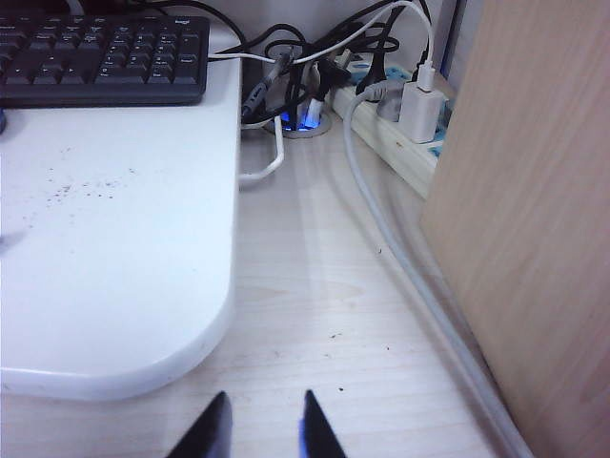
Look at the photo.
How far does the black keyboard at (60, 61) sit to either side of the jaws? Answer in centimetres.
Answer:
left by 19.4 centimetres
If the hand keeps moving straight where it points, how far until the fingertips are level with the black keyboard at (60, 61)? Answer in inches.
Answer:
about 11.6 inches
